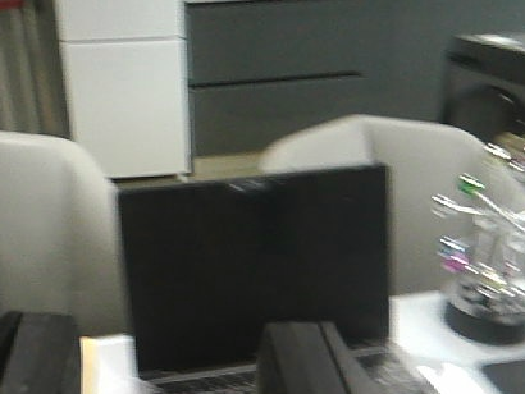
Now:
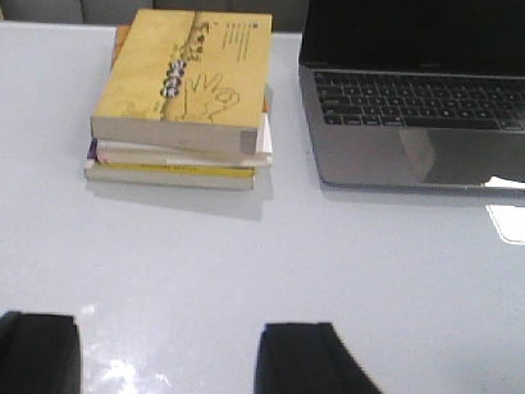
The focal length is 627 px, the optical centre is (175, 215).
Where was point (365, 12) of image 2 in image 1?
[188, 318]
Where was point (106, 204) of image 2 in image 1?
out of view
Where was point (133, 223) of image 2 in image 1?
out of view
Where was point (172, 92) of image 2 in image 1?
out of view
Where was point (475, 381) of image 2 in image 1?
out of view
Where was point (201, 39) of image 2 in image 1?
hidden
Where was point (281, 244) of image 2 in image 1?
out of view
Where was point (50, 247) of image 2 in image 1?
out of view
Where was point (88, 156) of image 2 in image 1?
out of view
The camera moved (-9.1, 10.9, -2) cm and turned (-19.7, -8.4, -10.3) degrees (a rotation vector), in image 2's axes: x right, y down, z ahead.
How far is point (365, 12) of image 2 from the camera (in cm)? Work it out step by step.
In image 1: (188, 318)
Lens distortion: small
Without the rotation = (188, 318) rotated by (19.7, 8.4, 10.3) degrees = (282, 110)
Shift in y = 110 - 12 = 98 px
Pixels from centre = 110 - 215 = -105 px
Depth = (focal length * move down - pixels from centre * move ahead) / shift = (627 * 10.9 - (-105) * (-2)) / 98 = (6834.3 - 210) / 98 = 6624.3 / 98 = 67.6 cm
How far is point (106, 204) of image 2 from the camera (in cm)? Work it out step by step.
In image 1: out of view, so can't triangulate
Depth by eye ≈ 54.8 cm
